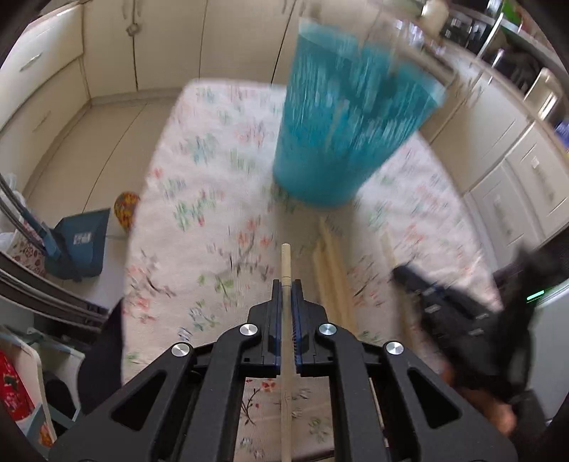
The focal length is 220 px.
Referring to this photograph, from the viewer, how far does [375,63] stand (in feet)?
0.288

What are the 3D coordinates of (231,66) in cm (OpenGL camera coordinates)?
(-24.7, 79.0, -81.6)

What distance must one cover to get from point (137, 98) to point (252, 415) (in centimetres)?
139.4

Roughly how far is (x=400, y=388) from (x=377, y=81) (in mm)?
144

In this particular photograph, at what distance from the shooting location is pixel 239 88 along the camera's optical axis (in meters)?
0.308

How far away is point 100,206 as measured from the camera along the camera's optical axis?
1.879ft

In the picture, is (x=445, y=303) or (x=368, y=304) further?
(x=368, y=304)

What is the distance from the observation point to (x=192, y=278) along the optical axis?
0.159 metres

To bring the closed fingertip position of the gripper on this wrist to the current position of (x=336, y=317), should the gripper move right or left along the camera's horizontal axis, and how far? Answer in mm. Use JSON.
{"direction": "right", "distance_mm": 46}

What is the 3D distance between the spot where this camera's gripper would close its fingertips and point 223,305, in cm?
5.6

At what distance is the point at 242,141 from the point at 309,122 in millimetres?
122

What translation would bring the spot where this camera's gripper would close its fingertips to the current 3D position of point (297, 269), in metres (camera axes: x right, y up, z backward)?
(0.013, 0.001, -0.057)

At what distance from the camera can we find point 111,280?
0.483 meters

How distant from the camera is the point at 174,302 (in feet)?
0.479

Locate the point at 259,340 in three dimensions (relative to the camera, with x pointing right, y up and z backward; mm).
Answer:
(-9, -41, -73)

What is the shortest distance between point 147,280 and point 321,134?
0.175 metres

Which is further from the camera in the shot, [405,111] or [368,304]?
[368,304]

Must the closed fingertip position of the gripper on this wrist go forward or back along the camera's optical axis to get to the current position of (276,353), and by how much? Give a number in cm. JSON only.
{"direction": "back", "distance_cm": 6.2}

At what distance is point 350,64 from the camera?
3.79 inches

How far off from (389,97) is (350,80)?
1.00 inches

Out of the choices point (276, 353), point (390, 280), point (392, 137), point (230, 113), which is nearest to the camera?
point (276, 353)

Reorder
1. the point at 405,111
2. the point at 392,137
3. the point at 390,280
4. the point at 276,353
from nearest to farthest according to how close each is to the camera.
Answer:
the point at 276,353
the point at 405,111
the point at 392,137
the point at 390,280

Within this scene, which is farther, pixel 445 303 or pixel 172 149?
pixel 172 149

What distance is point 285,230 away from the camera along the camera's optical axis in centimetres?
20.4

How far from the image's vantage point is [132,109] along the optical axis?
0.828 metres

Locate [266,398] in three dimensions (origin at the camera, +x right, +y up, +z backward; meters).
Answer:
(-0.012, -0.123, -0.127)

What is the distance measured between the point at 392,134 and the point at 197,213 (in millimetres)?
175
